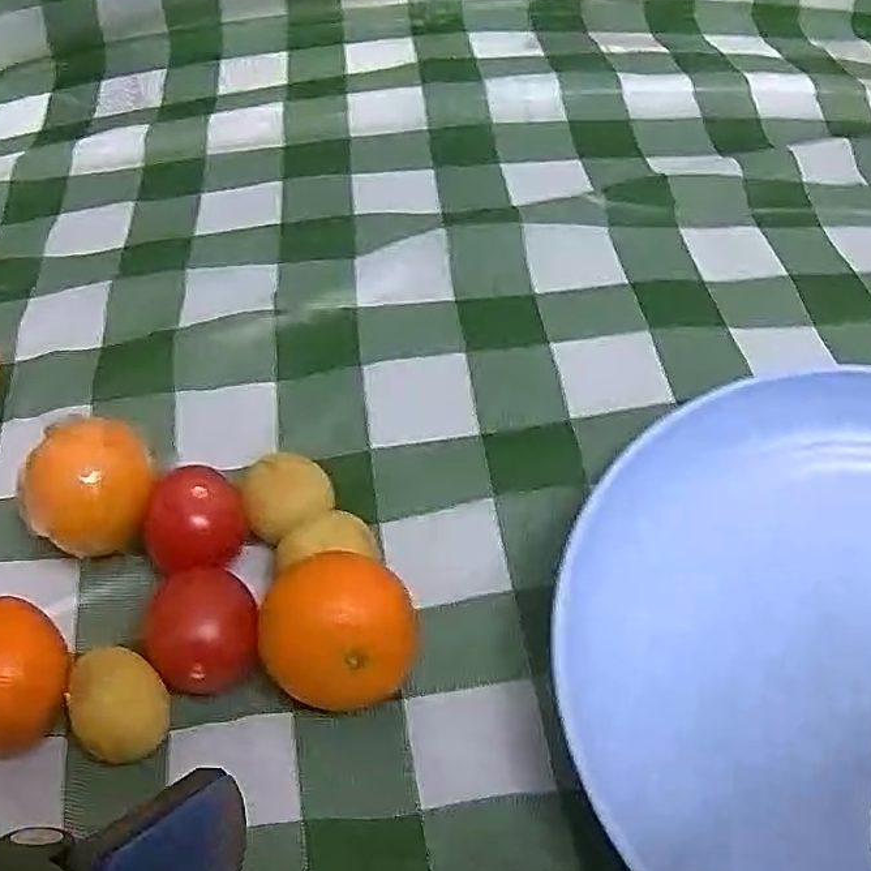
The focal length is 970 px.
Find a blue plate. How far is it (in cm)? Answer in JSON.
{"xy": [827, 584], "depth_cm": 25.4}
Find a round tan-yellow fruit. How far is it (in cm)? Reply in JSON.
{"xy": [118, 702], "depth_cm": 20.1}
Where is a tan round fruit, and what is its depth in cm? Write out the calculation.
Location: (334, 531)
Endpoints: (276, 546), (373, 533)
Span in the image = √((373 − 276)² + (546 − 533)²) = 98 px
Real span ≈ 2.5 cm
Distance = focal length × real span / span in the image = 970 × 2.5 / 98 = 24.7 cm
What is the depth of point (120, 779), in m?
0.21
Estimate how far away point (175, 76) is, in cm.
39.5
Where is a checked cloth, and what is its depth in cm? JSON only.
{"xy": [413, 84], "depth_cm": 38.7}
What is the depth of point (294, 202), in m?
0.34
